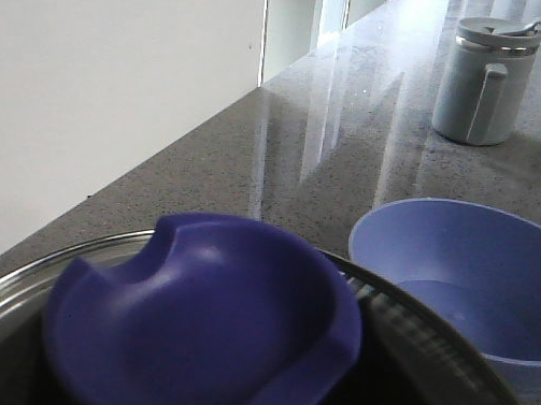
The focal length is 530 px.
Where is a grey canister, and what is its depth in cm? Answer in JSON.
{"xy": [495, 49], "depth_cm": 55.1}
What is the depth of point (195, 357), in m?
0.10
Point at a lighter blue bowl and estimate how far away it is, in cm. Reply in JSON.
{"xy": [478, 262], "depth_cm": 37.9}
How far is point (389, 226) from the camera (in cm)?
37.4
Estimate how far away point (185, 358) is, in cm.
9.5
